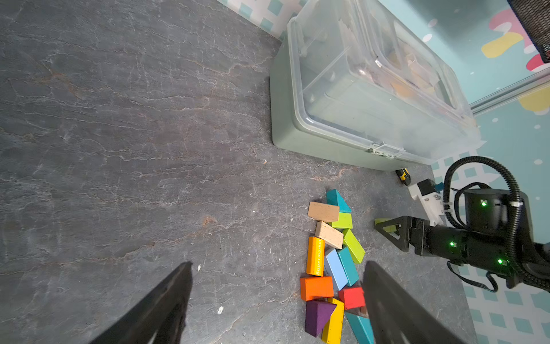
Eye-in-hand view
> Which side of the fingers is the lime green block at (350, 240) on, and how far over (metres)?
Right 0.150 m
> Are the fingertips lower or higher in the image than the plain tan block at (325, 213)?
Lower
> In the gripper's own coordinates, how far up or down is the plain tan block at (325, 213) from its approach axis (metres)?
Down 0.155 m
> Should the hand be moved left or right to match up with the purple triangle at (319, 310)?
Right
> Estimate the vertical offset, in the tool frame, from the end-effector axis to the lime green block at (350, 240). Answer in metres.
Down 0.216 m
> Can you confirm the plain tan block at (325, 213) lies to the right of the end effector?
Yes
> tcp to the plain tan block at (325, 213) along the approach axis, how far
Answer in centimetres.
23.2 cm
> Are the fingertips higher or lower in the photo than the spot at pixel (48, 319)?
Higher
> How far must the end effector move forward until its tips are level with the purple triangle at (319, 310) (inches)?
4.3 in
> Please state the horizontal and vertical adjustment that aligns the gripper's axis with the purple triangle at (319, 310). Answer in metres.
Right 0.066 m and down 0.232 m
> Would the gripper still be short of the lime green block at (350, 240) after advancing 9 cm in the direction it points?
Yes
